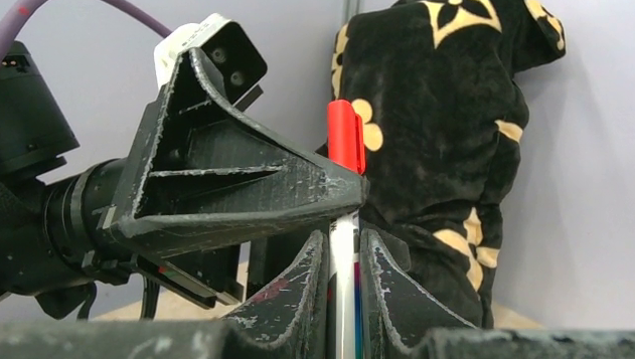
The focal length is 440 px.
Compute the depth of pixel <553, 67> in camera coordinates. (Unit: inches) 26.6
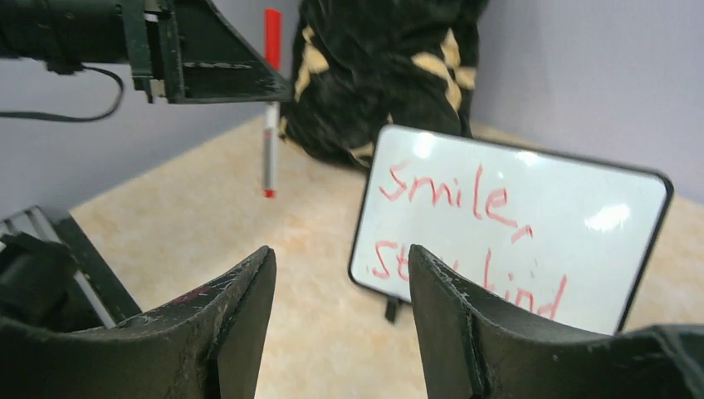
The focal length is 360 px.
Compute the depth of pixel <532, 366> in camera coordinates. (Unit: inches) 2.0
